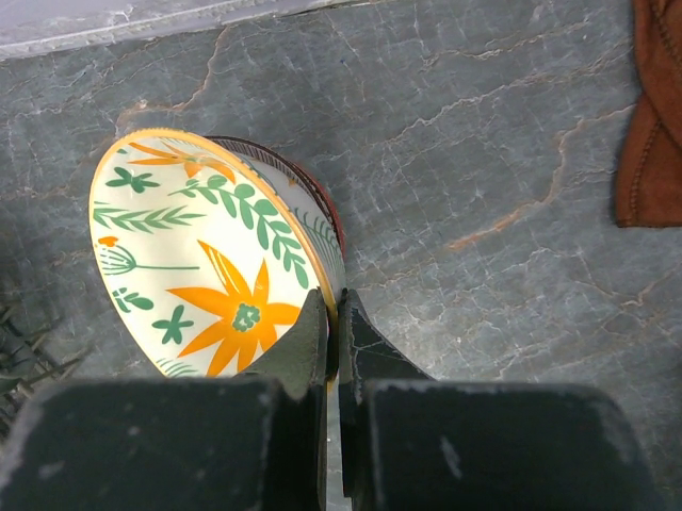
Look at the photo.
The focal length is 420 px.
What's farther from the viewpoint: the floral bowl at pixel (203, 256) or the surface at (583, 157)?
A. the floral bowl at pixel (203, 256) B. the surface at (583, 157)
B
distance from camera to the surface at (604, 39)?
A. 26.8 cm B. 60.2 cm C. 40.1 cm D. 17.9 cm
A
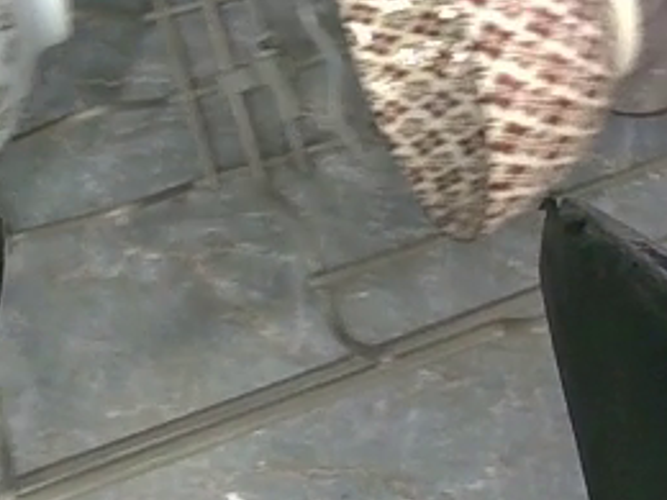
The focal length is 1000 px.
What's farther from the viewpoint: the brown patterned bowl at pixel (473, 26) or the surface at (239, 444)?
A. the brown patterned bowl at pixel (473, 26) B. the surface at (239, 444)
B
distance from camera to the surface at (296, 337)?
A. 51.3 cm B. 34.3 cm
B
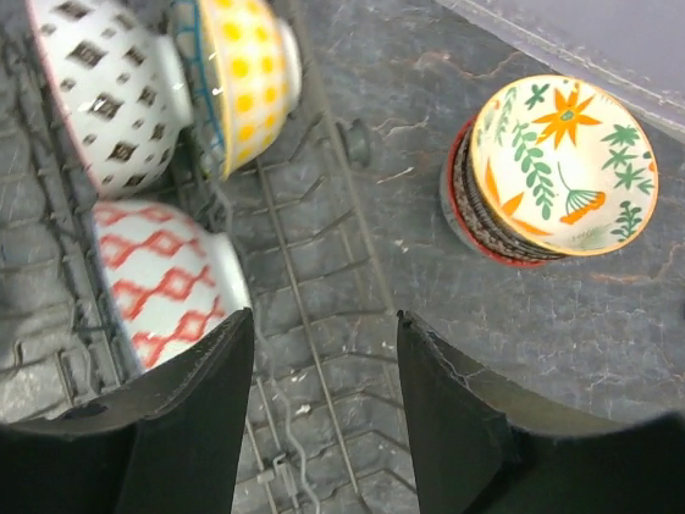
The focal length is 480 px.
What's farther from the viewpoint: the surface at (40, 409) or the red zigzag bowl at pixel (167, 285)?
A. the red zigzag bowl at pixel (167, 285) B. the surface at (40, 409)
B
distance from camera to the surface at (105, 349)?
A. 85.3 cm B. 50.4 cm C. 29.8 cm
C
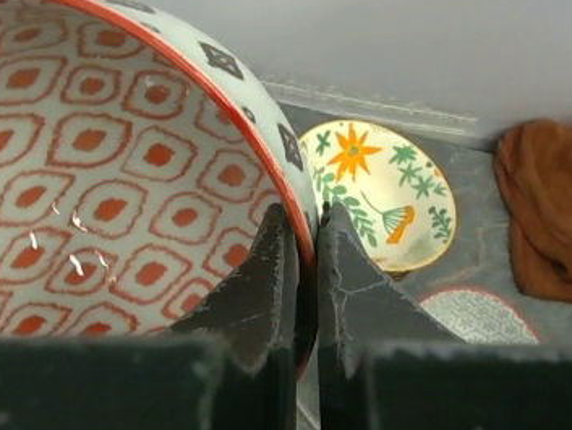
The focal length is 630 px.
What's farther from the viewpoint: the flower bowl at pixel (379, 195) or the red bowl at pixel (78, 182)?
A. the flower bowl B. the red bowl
A
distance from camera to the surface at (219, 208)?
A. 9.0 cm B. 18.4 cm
B
